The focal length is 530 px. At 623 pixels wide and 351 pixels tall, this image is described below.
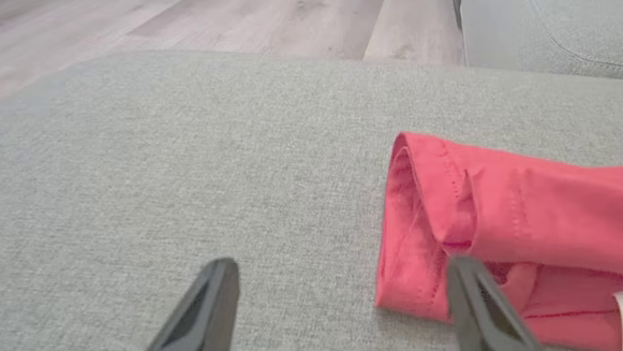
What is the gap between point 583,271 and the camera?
0.170m

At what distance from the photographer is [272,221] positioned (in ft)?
0.733

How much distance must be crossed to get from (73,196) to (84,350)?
96 mm

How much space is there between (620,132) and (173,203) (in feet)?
0.791

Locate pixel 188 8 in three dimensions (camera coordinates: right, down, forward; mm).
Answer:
(-422, -571, 1900)

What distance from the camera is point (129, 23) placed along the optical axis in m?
1.750

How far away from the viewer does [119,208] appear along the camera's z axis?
9.35 inches

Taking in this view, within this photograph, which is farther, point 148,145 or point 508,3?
point 508,3

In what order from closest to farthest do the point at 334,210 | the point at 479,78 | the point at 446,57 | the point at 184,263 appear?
the point at 184,263 < the point at 334,210 < the point at 479,78 < the point at 446,57

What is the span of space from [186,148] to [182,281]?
104 mm

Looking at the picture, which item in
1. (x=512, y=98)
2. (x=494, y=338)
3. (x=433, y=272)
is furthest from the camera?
(x=512, y=98)

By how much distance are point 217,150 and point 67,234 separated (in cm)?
8.5

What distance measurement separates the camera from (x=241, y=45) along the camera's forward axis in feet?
5.179

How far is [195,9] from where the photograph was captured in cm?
190.2

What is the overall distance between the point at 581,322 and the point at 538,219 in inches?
1.54

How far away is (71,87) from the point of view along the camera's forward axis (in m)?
0.381

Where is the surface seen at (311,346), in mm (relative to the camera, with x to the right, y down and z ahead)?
(0, 56, 169)

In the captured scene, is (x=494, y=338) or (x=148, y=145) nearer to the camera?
(x=494, y=338)

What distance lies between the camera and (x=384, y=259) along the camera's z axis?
19.4 cm

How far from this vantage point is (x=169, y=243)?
0.707 ft

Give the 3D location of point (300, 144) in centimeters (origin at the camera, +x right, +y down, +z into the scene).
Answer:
(-0.5, -1.6, 28.2)

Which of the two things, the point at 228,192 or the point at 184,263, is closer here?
the point at 184,263

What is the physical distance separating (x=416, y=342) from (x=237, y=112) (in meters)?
0.195
